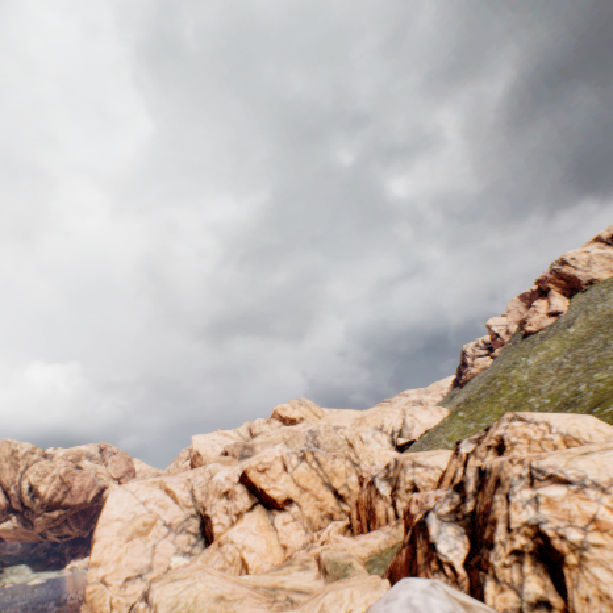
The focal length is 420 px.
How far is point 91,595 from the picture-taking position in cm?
5328

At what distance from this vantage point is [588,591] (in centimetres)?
1245

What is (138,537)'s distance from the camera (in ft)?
206

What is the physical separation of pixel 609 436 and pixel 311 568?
23724 mm

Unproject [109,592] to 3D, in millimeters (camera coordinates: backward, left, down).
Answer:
(-53139, 27627, 40367)

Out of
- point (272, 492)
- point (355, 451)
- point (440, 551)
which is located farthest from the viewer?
point (355, 451)

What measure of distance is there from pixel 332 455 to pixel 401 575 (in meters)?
47.4

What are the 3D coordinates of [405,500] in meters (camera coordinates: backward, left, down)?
(-42.22, -9.88, 20.10)

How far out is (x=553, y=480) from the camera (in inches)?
599

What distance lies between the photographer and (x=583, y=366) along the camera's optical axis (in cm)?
6871

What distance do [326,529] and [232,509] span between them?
50.9 feet

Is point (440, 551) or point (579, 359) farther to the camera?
point (579, 359)

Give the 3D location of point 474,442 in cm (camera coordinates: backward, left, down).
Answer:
(-3454, -1336, 1135)

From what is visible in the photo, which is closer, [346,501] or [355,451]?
[346,501]

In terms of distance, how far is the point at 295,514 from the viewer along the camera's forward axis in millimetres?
58931

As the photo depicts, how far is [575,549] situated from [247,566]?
49940mm

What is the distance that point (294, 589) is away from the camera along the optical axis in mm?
28844

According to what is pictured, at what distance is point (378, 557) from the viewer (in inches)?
1321

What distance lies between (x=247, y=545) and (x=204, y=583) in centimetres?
3220

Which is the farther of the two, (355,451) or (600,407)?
(355,451)

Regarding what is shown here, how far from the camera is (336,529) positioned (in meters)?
53.7

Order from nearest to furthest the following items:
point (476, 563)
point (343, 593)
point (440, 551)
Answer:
point (476, 563)
point (440, 551)
point (343, 593)

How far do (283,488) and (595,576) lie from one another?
54054 millimetres
